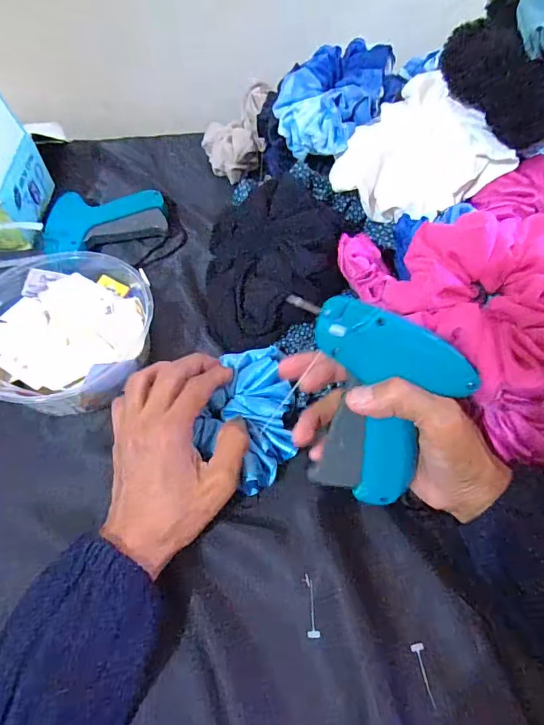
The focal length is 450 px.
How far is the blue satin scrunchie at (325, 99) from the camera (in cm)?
41.2
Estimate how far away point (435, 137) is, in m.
0.346
